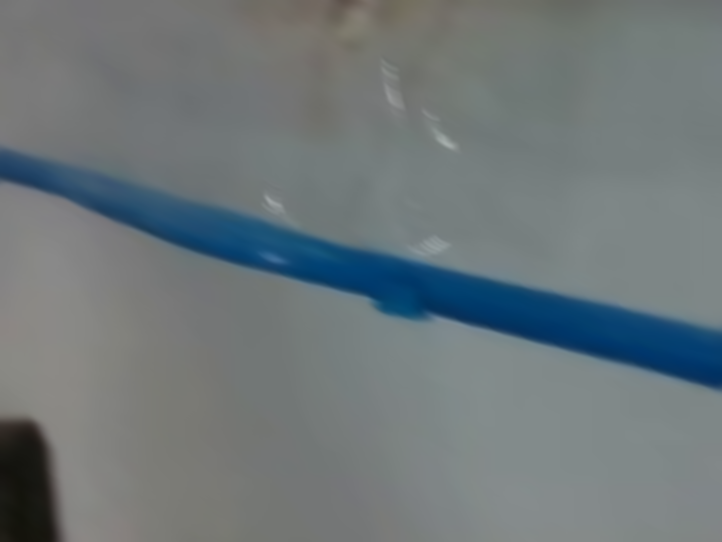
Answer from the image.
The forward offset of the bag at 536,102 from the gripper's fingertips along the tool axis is 7.4 in.
